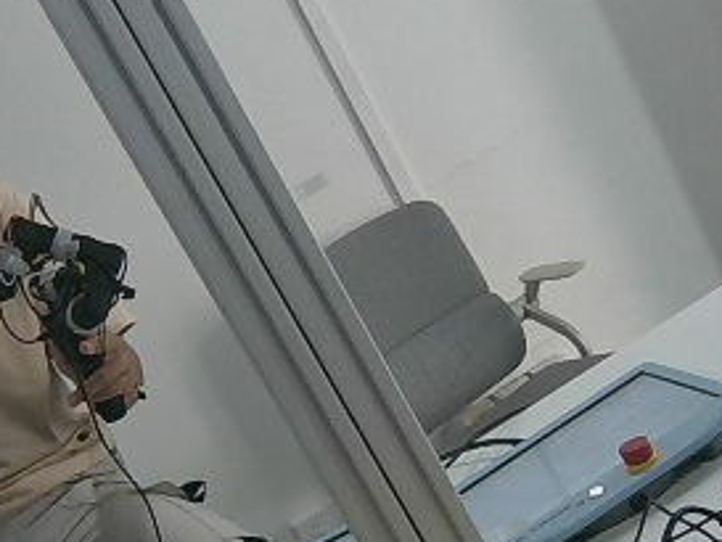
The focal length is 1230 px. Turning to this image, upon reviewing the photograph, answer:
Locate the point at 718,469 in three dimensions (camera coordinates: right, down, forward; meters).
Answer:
(0.275, 0.152, 0.927)

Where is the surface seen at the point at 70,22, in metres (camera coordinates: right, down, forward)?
(-0.140, -0.119, 0.620)

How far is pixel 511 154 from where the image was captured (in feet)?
9.22

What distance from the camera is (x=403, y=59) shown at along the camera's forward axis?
8.960 feet

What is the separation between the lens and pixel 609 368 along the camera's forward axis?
120.2 centimetres

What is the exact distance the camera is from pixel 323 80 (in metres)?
2.68

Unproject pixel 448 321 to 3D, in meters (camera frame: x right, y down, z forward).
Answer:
(0.182, 0.104, 2.556)

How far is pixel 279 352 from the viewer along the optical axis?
2.136ft

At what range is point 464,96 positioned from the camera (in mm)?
2774

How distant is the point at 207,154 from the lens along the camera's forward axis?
2.133 ft

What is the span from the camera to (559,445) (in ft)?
3.62

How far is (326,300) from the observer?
2.166 ft
